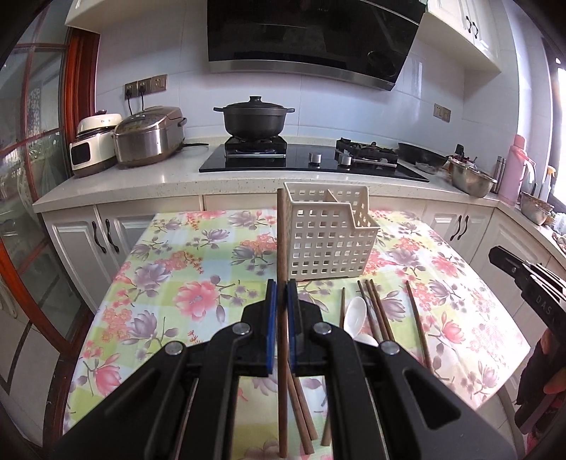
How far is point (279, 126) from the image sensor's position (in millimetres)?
725

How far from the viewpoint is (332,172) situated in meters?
0.615

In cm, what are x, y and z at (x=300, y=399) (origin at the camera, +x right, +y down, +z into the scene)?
(2.1, 18.7, 19.3)

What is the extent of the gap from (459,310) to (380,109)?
3.634 ft

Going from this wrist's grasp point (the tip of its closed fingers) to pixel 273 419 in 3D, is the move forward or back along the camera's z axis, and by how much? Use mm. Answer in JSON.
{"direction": "forward", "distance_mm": 42}

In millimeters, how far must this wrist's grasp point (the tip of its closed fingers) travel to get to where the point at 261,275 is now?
251

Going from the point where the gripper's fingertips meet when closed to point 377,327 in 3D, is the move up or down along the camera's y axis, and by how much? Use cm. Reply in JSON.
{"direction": "down", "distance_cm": 10.7}

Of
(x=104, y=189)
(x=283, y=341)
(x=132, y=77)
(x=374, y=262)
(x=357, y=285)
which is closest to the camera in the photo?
(x=283, y=341)

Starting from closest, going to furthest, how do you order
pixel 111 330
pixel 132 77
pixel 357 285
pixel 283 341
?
pixel 283 341, pixel 111 330, pixel 357 285, pixel 132 77

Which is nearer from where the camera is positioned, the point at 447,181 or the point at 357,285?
the point at 357,285

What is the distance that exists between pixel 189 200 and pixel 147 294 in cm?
30.8

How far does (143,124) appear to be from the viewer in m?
0.580

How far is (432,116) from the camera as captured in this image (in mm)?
1015

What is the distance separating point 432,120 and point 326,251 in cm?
137.1

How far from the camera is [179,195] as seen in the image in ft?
1.711

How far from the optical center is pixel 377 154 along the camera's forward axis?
767mm

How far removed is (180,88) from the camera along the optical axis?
82.0 cm

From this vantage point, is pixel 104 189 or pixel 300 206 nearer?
pixel 300 206

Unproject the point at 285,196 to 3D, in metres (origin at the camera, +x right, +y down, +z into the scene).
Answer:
(0.003, -0.029, 0.171)

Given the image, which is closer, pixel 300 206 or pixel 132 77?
pixel 300 206

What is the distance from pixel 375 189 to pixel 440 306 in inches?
14.85

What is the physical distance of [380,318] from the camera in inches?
11.65

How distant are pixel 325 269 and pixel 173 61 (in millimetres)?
1154

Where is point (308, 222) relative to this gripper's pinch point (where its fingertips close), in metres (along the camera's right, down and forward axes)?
(0.037, -0.049, 0.172)

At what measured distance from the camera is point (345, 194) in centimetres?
37.2

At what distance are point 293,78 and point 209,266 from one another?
3.179ft

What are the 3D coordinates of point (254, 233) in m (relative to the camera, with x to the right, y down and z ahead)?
(-0.062, 0.001, 0.491)
